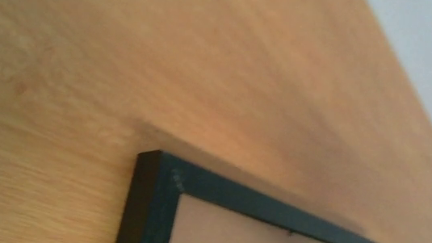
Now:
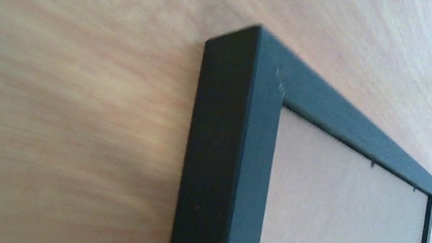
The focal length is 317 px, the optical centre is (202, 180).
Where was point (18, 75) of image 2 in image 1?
[89, 191]
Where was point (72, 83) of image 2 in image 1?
[112, 192]
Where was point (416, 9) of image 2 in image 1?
[364, 115]
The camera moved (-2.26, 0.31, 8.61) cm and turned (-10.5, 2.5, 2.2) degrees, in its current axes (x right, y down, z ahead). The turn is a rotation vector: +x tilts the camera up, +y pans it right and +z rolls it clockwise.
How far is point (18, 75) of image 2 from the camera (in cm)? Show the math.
Same point in image 1: (89, 191)
Lens distortion: small
Corrected for the turn = (89, 191) rotated by (10.5, -2.5, -2.2) degrees = (71, 137)
Shift in y = 137 - 75 = 62 px
Pixels from centre = 137 - 180 = -43 px
Depth = (focal length * move down - pixels from centre * move ahead) / shift = (317 * 0.31 - (-43) * 8.61) / 62 = (98.27 - (-370.23)) / 62 = 468.5 / 62 = 7.6 cm
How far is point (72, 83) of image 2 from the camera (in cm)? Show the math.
Same point in image 1: (112, 192)
Lens distortion: small
Corrected for the turn = (112, 192) rotated by (10.5, -2.5, -2.2) degrees = (95, 137)
Shift in y = 137 - 83 = 54 px
Pixels from centre = 137 - 180 = -43 px
Depth = (focal length * move down - pixels from centre * move ahead) / shift = (317 * 0.31 - (-43) * 8.61) / 54 = (98.27 - (-370.23)) / 54 = 468.5 / 54 = 8.7 cm
